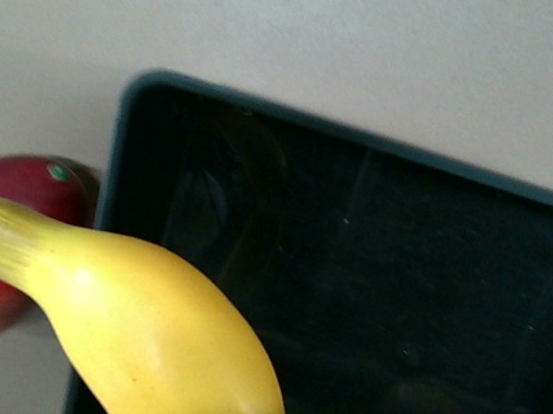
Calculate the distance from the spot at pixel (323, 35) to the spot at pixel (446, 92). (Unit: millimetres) 64 mm.
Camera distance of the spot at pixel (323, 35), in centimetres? 25.3 cm.
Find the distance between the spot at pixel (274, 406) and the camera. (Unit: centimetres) 11.5 cm.
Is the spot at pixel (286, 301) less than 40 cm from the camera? Yes.
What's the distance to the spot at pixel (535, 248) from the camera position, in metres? 0.278 m.
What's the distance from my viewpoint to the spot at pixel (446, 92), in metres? 0.259 m.
